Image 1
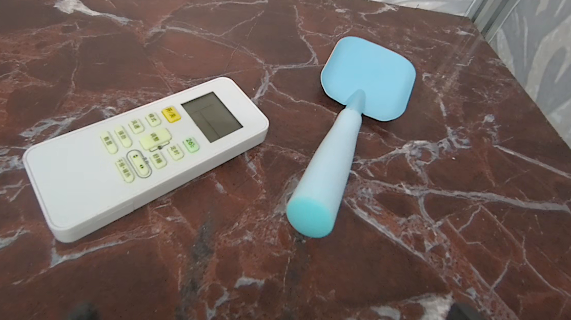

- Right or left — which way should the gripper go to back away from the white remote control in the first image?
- right
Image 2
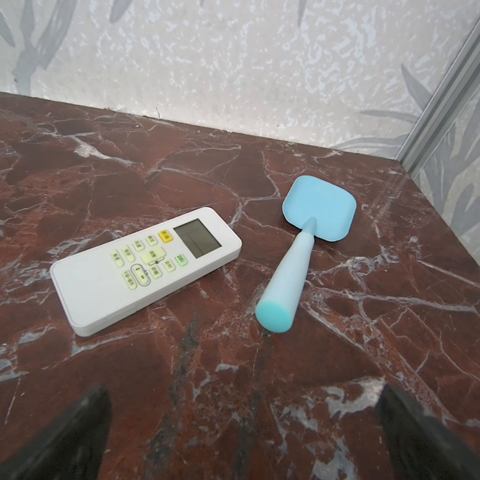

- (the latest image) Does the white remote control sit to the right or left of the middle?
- left
